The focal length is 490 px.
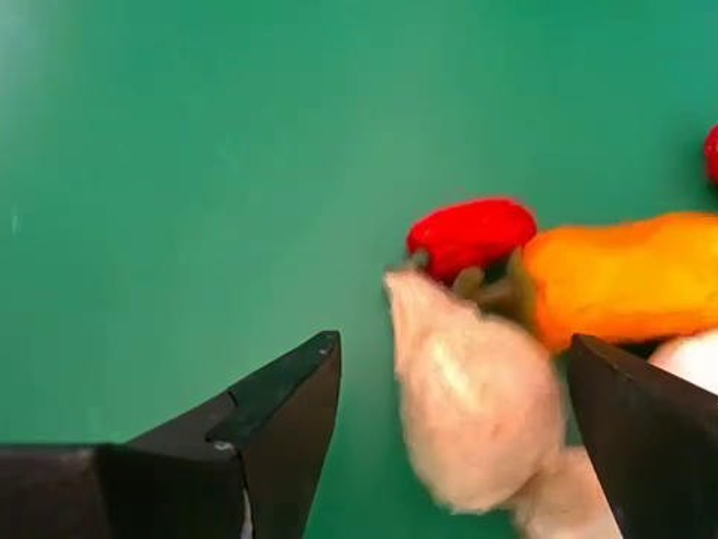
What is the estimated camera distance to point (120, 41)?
187mm

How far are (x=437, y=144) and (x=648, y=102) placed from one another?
0.09 meters

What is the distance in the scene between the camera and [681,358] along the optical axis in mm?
111

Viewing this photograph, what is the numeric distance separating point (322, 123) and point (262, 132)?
0.02 m

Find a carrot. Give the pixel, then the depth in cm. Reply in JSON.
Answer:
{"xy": [678, 273], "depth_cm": 11.6}

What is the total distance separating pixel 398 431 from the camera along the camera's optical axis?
0.432 ft

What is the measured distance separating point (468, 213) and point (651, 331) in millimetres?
56

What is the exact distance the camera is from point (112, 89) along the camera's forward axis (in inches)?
6.98

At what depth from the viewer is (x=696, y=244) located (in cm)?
11.9

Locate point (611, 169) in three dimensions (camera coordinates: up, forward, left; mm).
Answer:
(35, 166, -90)

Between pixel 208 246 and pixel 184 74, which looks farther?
pixel 184 74

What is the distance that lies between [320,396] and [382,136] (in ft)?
0.35

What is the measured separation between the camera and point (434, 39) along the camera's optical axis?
0.19 metres

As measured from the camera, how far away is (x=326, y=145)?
0.17 m

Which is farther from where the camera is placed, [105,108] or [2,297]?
[105,108]

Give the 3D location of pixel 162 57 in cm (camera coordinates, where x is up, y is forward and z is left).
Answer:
(7.8, 18.4, 7.2)

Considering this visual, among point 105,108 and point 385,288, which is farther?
point 105,108

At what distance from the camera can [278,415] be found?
7.3 centimetres
